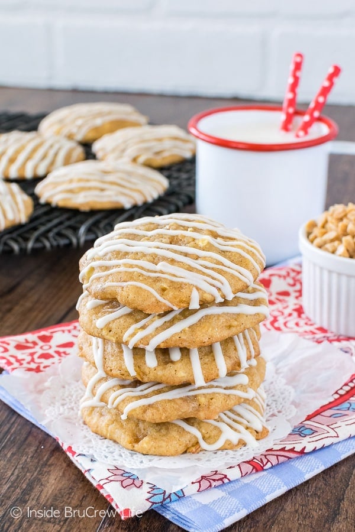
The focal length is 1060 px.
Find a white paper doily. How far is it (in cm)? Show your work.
Pixel: (119, 456)
Opposite edges: (42, 420), (287, 432)
Span in the image = √((287 - 42)² + (432 - 420)²) = 245 px
Physical span ≈ 10.1 cm
Distance from the camera = focal length · physical span / span in the image = 1060 · 10.1 / 245 = 43.7 cm
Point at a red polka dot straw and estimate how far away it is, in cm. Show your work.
Pixel: (291, 92)
Opposite edges: (284, 130), (298, 52)
Span in the image = √((298 - 284)² + (130 - 52)²) = 79 px
Physical span ≈ 4.5 cm
Distance from the camera = focal length · physical span / span in the image = 1060 · 4.5 / 79 = 60.4 cm
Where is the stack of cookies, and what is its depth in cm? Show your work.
Pixel: (173, 336)
Opposite edges: (166, 216), (178, 453)
Span in the image = √((178 - 166)² + (453 - 216)²) = 237 px
Physical span ≈ 9.5 cm
Distance from the camera = focal length · physical span / span in the image = 1060 · 9.5 / 237 = 42.5 cm
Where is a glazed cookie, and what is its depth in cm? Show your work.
Pixel: (173, 321)
Opposite edges: (81, 324), (267, 315)
Span in the image = √((267 - 81)² + (324 - 315)²) = 186 px
Physical span ≈ 7.3 cm
Distance from the camera = focal length · physical span / span in the image = 1060 · 7.3 / 186 = 41.6 cm
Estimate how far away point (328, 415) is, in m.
0.449
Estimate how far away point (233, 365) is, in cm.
42.5
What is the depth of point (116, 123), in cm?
78.7
